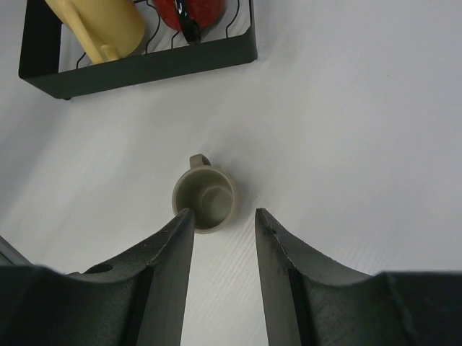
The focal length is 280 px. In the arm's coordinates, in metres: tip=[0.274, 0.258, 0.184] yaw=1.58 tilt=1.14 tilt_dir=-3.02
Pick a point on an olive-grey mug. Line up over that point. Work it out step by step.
Olive-grey mug: pixel (204, 190)
Spot straight below the gripper: (261, 231)
Offset right in the picture: about -0.061 m
Offset up in the picture: about 0.045 m
Picture right, in the arm's axes = (cos(yaw), sin(yaw)) = (cos(1.58), sin(1.58)) = (-0.009, 1.000)
Picture up, in the arm's axes = (-sin(yaw), cos(yaw)) = (-1.000, -0.009)
Move = offset right * picture right + offset up * picture up = -0.061 * (-0.009, 1.000) + 0.045 * (-1.000, -0.009) = (-0.044, -0.061) m
Goal = tip + move = (0.274, 0.258) + (-0.044, -0.061) = (0.230, 0.197) m
Distance to move = sqrt((-0.044)^2 + (-0.061)^2) = 0.075 m
Lined up before moving (within 0.02 m)? 0.075 >= 0.02, so no
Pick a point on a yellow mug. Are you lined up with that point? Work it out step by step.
Yellow mug: pixel (108, 27)
Spot straight below the gripper: (261, 231)
Offset right in the picture: about -0.158 m
Offset up in the picture: about 0.222 m
Picture right, in the arm's axes = (cos(yaw), sin(yaw)) = (cos(1.58), sin(1.58)) = (-0.009, 1.000)
Picture up, in the arm's axes = (-sin(yaw), cos(yaw)) = (-1.000, -0.009)
Move = offset right * picture right + offset up * picture up = -0.158 * (-0.009, 1.000) + 0.222 * (-1.000, -0.009) = (-0.221, -0.160) m
Goal = tip + move = (0.274, 0.258) + (-0.221, -0.160) = (0.053, 0.098) m
Distance to move = sqrt((-0.221)^2 + (-0.160)^2) = 0.273 m
Lined up (within 0.02 m)? 0.273 >= 0.02, so no
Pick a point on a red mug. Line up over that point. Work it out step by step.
Red mug: pixel (186, 16)
Spot straight below the gripper: (261, 231)
Offset right in the picture: about -0.064 m
Offset up in the picture: about 0.218 m
Picture right, in the arm's axes = (cos(yaw), sin(yaw)) = (cos(1.58), sin(1.58)) = (-0.009, 1.000)
Picture up, in the arm's axes = (-sin(yaw), cos(yaw)) = (-1.000, -0.009)
Move = offset right * picture right + offset up * picture up = -0.064 * (-0.009, 1.000) + 0.218 * (-1.000, -0.009) = (-0.217, -0.066) m
Goal = tip + move = (0.274, 0.258) + (-0.217, -0.066) = (0.057, 0.192) m
Distance to move = sqrt((-0.217)^2 + (-0.066)^2) = 0.227 m
Lined up before moving (within 0.02 m)? 0.227 >= 0.02, so no
